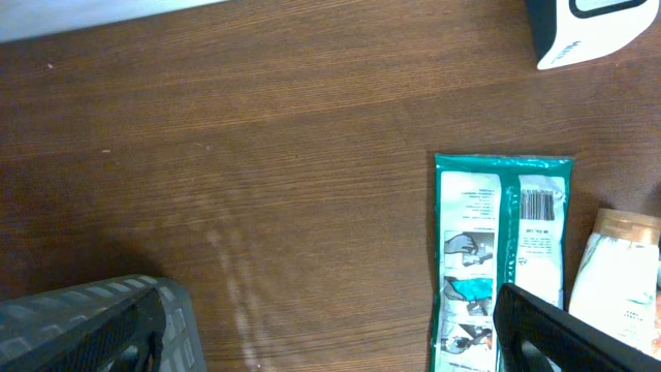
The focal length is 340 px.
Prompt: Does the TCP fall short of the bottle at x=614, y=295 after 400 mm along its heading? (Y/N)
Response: N

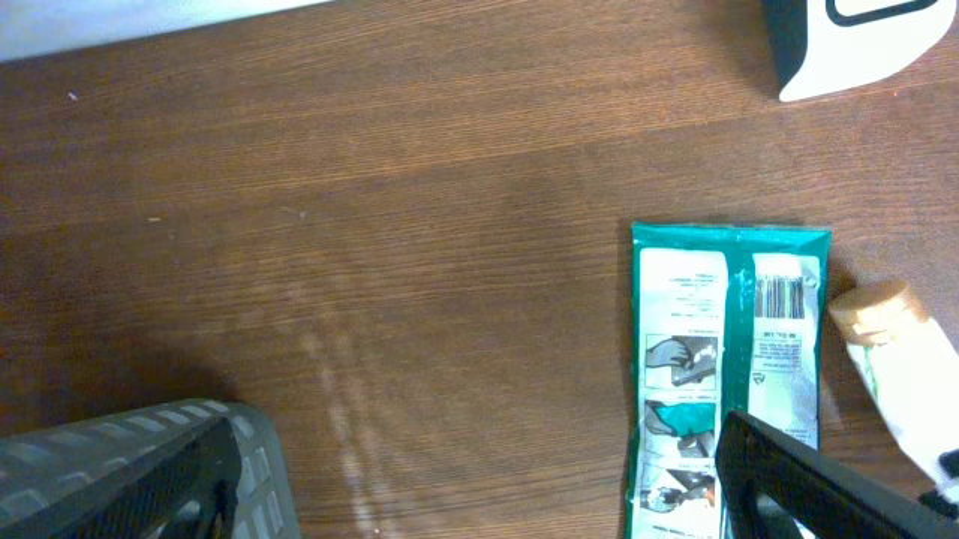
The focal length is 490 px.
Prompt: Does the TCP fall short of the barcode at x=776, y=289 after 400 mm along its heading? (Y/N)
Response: N

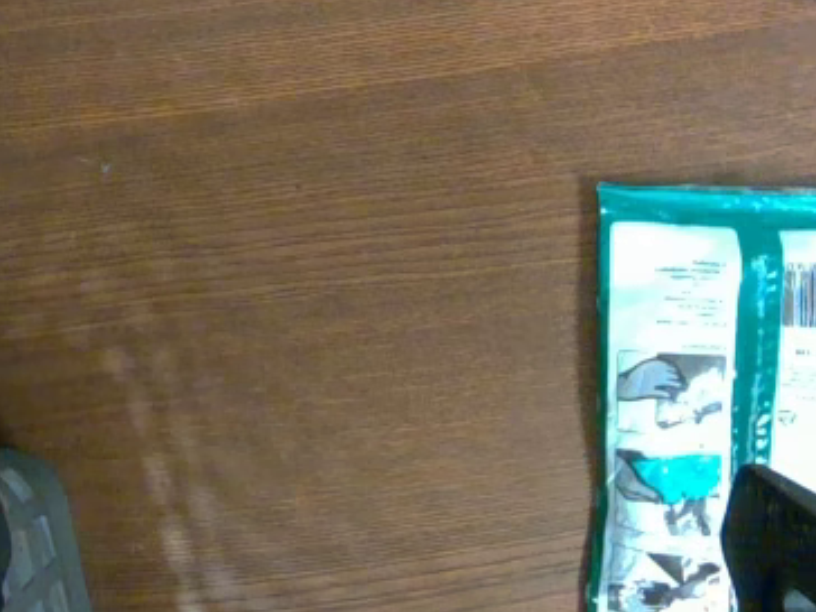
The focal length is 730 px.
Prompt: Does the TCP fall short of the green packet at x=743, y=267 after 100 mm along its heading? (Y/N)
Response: Y

